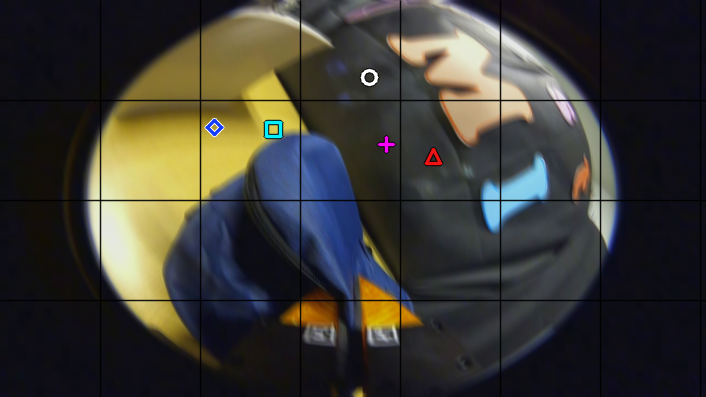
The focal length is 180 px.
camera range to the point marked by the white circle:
33.9 centimetres
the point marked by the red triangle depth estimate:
38.3 centimetres
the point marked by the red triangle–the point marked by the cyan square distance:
35.7 centimetres
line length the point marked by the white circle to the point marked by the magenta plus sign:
21.2 centimetres
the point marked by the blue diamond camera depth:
14.8 centimetres
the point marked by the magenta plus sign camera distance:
40.2 centimetres
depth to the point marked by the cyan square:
27.7 centimetres
